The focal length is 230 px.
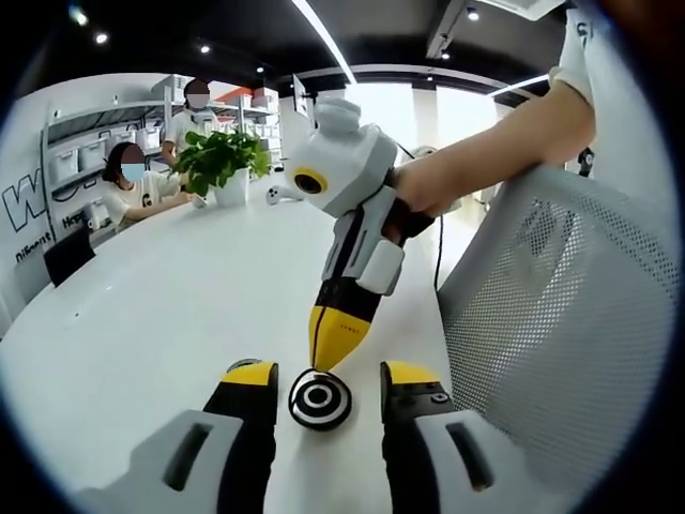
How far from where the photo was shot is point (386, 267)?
0.137 m

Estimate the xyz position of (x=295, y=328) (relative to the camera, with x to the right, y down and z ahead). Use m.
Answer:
(-0.042, 0.069, 0.221)

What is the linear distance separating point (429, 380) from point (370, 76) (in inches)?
240.41

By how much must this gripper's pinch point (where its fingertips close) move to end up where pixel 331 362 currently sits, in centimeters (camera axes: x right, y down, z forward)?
(-0.8, 1.1, 2.7)

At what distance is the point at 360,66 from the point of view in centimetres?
358.1

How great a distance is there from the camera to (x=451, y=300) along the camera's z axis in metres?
0.237

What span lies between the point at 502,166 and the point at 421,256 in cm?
20.0

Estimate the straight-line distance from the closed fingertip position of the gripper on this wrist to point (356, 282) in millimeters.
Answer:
51

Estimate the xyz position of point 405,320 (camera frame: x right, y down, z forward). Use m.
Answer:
(0.070, 0.063, 0.223)

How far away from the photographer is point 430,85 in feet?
13.233

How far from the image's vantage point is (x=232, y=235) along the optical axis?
0.470m

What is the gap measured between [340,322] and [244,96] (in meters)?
4.181

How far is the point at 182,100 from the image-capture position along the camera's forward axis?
1.695 meters

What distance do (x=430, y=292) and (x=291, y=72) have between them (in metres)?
5.631

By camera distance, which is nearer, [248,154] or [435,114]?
[248,154]

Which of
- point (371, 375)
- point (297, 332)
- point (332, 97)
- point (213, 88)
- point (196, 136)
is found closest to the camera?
point (332, 97)

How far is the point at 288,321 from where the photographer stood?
23.0 cm

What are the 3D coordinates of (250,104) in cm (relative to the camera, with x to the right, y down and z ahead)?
(-167.4, -302.2, 338.4)

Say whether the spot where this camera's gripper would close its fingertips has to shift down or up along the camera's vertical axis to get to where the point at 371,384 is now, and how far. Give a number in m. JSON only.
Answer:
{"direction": "down", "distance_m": 0.041}

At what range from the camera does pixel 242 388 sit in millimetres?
79

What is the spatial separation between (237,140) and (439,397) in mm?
837

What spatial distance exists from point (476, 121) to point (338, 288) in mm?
6380

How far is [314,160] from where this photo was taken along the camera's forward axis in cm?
14.5

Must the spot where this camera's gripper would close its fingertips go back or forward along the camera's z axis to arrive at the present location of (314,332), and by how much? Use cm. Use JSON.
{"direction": "forward", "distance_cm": 4.2}

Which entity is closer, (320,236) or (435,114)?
(320,236)

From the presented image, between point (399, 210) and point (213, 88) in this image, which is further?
point (213, 88)

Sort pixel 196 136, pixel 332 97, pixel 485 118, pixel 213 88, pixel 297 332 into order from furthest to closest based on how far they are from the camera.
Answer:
pixel 485 118 > pixel 213 88 > pixel 196 136 > pixel 297 332 > pixel 332 97
